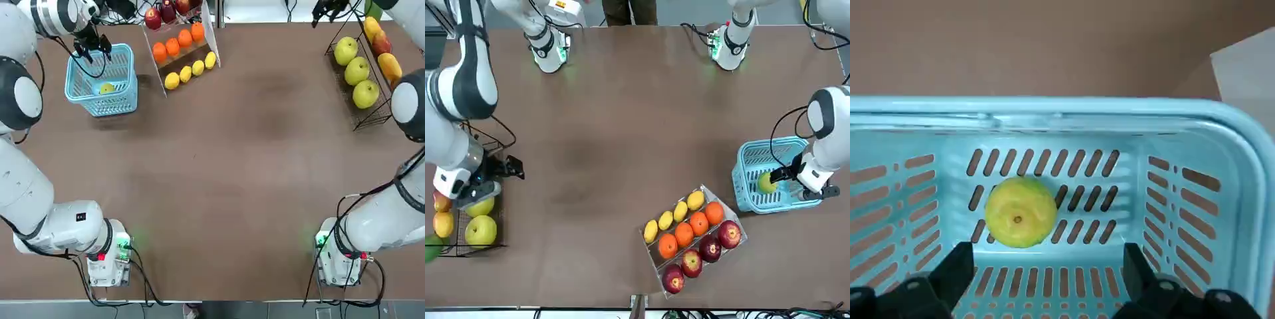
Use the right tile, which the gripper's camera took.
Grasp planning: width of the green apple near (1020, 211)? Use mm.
79 millimeters
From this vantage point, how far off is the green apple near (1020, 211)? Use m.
0.275 meters
